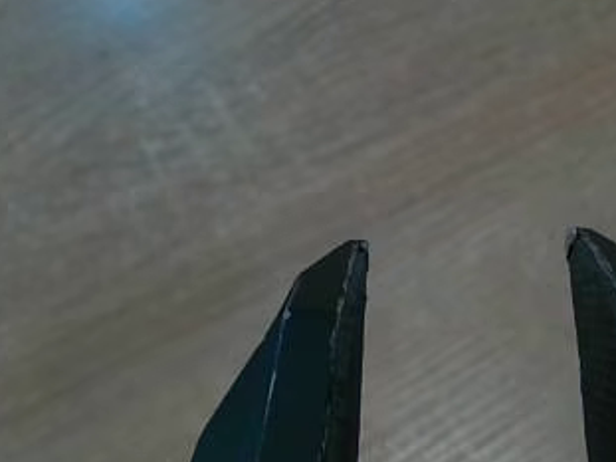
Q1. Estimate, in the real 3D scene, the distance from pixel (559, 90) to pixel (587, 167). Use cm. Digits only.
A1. 3.0

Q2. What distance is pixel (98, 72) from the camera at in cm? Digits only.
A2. 27.1

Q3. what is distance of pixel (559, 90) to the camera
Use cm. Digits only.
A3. 23.0

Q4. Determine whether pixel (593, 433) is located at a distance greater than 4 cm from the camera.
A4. yes

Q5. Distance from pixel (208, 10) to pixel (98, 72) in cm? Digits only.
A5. 4.2

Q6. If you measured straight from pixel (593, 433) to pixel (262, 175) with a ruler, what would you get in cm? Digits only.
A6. 15.6

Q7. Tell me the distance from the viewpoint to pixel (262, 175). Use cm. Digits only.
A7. 23.5

